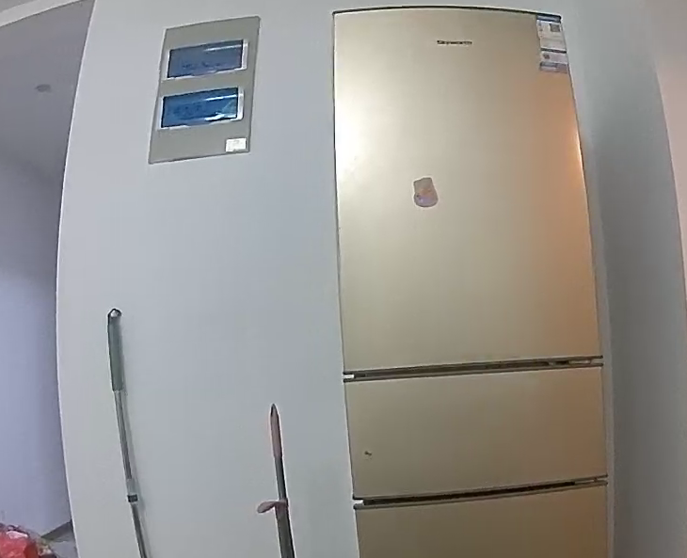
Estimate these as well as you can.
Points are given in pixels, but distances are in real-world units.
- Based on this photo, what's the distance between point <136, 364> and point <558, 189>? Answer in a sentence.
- The distance is about 4.1 ft.
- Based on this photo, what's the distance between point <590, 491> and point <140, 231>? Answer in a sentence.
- The distance is about 4.7 ft.
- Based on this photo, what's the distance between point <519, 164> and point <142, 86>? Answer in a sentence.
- The distance is about 4.3 ft.
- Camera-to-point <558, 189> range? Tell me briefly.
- 3.8 ft or so.
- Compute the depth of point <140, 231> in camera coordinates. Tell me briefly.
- Estimated at 5.7 ft.
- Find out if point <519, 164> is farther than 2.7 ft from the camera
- Yes.
